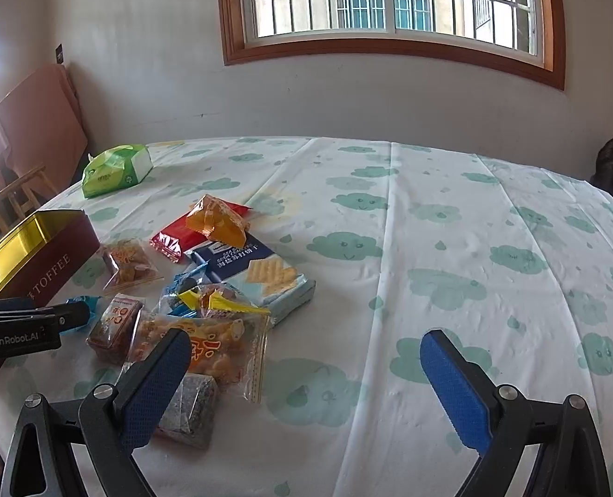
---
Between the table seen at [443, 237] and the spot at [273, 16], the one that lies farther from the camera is the spot at [273, 16].
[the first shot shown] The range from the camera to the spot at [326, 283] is 226 mm.
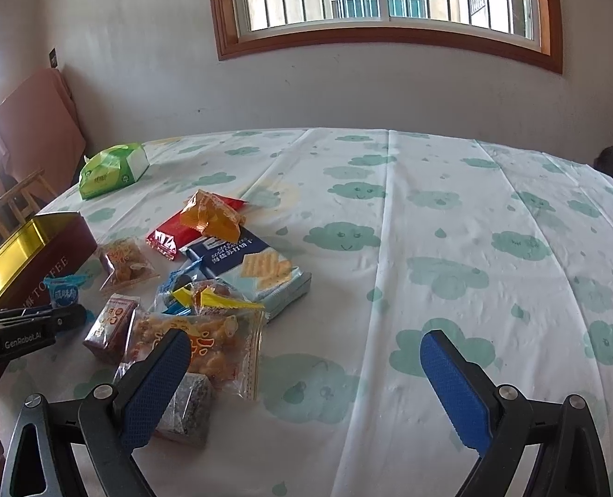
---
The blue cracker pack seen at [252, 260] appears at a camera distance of 218 mm.
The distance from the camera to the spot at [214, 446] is 121 mm.
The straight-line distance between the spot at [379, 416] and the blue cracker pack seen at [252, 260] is 144 mm.
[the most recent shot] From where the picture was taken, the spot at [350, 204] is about 301 mm away.
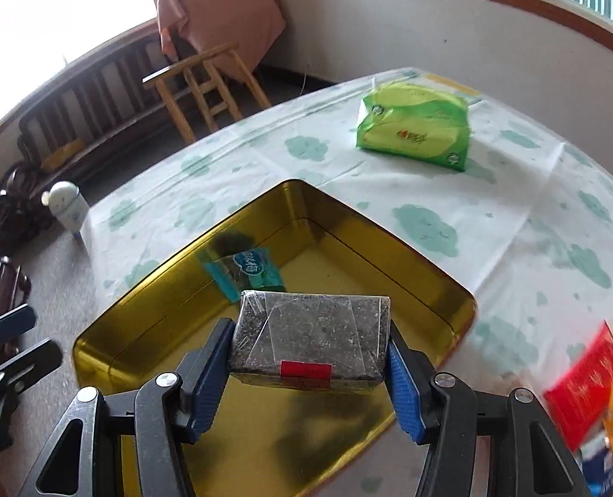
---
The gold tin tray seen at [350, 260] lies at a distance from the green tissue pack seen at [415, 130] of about 168 mm.
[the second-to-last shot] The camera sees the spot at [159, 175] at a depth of 456 mm.
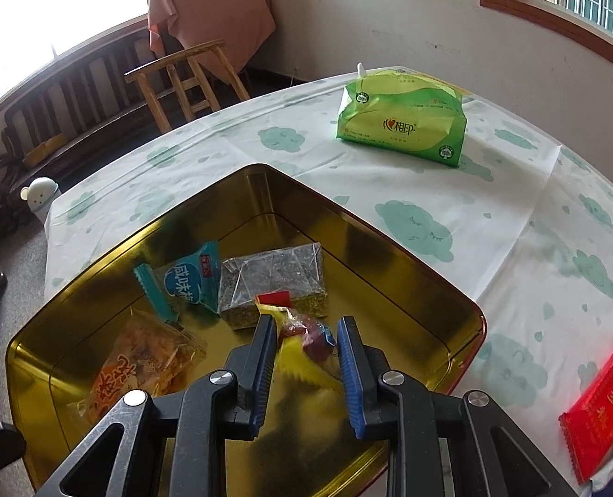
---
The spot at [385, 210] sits 223 mm from the camera.
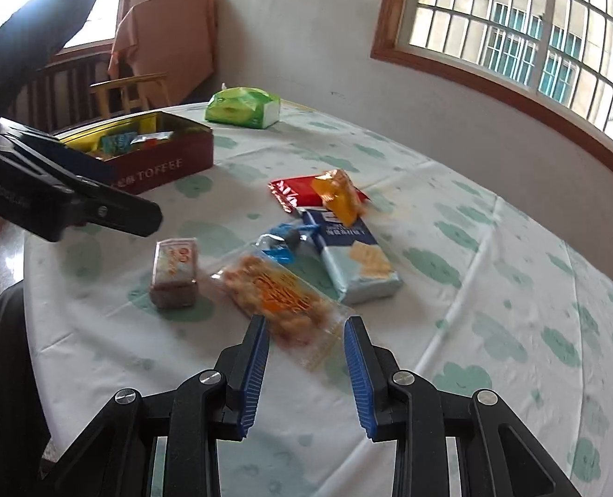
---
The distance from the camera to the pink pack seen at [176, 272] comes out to 176 mm.
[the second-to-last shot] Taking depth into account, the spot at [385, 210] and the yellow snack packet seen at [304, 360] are 150 mm apart.
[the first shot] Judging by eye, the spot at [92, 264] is 263 mm from the camera.
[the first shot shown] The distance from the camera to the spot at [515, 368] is 142 mm.
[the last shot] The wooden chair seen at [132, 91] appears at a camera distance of 1011 mm.
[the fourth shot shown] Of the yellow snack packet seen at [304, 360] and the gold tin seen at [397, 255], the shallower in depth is the yellow snack packet.
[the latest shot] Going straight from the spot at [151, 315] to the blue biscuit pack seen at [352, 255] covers 162 mm.
